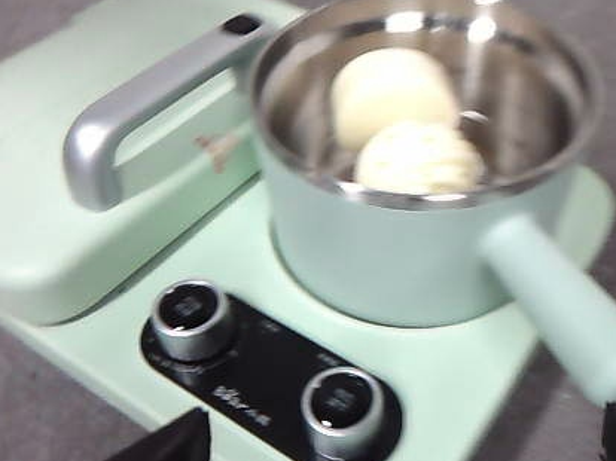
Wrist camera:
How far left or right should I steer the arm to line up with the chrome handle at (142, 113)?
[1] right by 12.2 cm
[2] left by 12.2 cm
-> [2]
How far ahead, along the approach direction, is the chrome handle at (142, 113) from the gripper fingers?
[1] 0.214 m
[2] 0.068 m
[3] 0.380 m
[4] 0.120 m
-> [1]
